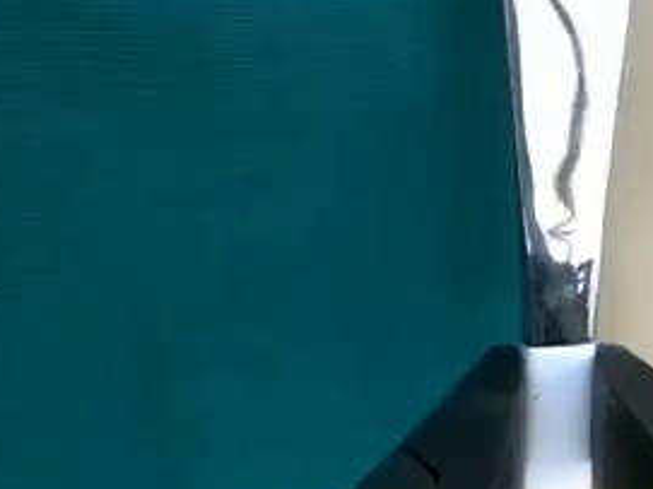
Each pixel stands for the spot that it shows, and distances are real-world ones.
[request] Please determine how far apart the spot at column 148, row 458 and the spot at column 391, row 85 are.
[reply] 5.8 cm
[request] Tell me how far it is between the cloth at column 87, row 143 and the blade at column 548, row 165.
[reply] 5.2 cm
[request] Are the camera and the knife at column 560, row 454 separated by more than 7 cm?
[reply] yes
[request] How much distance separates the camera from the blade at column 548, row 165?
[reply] 9.0 cm
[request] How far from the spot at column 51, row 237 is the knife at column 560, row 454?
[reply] 6.2 cm
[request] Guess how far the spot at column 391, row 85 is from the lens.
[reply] 10.8 cm
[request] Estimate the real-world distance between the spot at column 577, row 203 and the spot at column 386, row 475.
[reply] 4.1 cm
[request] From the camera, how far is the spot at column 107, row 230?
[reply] 9.3 cm
